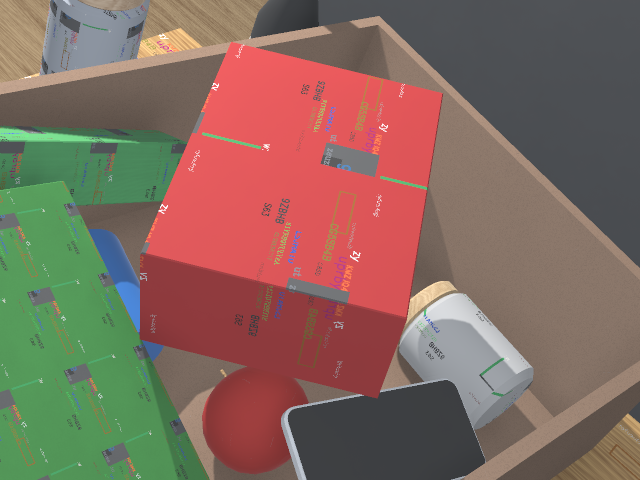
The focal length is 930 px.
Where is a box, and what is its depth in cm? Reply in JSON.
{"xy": [293, 221], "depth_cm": 57.2}
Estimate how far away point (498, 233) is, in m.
0.81
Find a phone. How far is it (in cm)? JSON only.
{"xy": [385, 435], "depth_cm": 66.5}
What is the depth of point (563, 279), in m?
0.78
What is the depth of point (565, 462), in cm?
74.9
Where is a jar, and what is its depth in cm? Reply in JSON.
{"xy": [463, 352], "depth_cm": 74.8}
